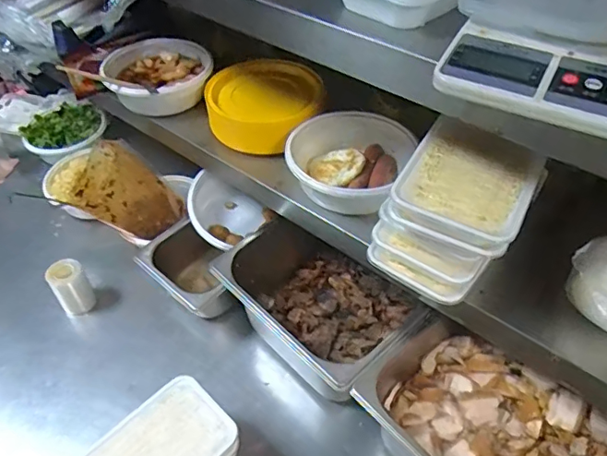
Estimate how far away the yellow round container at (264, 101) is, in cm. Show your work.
Edges: (203, 97), (324, 97)
True size ≈ 18.1 cm
Apparent size = 324 − 203 = 121 px
Focal length ≈ 520 px
Depth = focal length × true size / apparent size = 520 × 18.1 / 121 = 77.8 cm
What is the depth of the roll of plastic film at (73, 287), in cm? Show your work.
Edges: (58, 260), (85, 313)
True size ≈ 9.7 cm
Apparent size = √((85 − 58)² + (313 − 260)²) = 59 px
Depth = focal length × true size / apparent size = 520 × 9.7 / 59 = 85.5 cm
